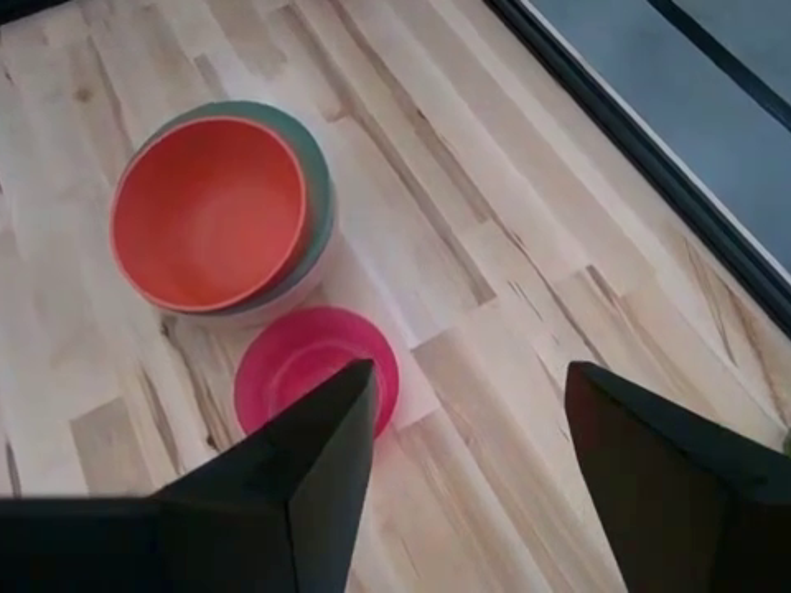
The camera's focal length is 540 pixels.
- move to the green bowl at (x=248, y=109) in tool frame: 14.7 cm to the left; 4.7 cm up; 34.2 cm forward
